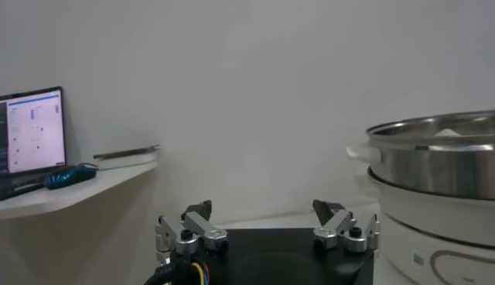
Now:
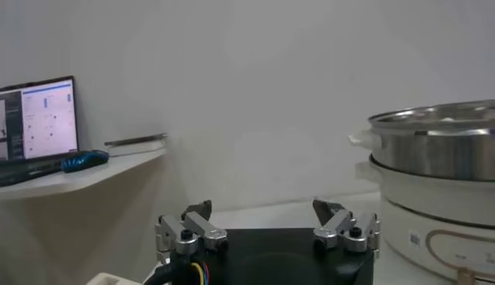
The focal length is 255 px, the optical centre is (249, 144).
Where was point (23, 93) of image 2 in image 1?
[9, 104]
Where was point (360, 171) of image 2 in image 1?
[358, 185]
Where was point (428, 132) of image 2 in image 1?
[430, 147]
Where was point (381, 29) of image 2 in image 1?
[376, 38]
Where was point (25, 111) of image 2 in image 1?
[10, 123]
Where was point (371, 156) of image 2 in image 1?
[370, 169]
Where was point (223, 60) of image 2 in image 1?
[216, 70]
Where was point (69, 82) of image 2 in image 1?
[58, 93]
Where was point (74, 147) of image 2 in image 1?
[62, 160]
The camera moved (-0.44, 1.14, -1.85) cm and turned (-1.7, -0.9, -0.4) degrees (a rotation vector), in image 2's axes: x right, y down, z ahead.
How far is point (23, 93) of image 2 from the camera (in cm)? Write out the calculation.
Match in image 1: (9, 104)
Lens distortion: small
Without the rotation = (9, 104) rotated by (1.7, 0.9, 0.4) degrees = (16, 95)
Disparity in x = 16 − 23 = -7 px, too small to triangulate
Depth by eye ≈ 71.6 cm
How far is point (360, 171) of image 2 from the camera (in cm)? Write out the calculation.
Match in image 1: (358, 185)
Lens distortion: small
Without the rotation = (358, 185) rotated by (1.7, 0.9, 0.4) degrees = (362, 178)
Disparity in y = 178 − 171 = 7 px, too small to triangulate
Depth by eye ≈ 44.4 cm
